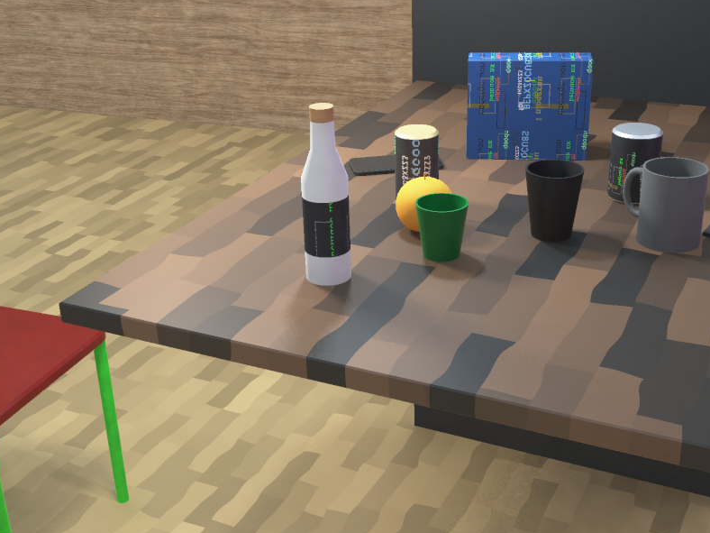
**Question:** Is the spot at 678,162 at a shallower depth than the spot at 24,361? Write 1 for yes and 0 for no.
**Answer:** 1

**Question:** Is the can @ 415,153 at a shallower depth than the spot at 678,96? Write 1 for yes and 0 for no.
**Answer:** 1

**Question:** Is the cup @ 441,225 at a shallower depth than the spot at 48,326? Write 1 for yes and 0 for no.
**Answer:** 1

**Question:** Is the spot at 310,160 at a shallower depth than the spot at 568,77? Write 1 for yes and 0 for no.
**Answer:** 1

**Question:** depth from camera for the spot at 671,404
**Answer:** 1.04m

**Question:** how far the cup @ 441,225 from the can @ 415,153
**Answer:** 0.19m

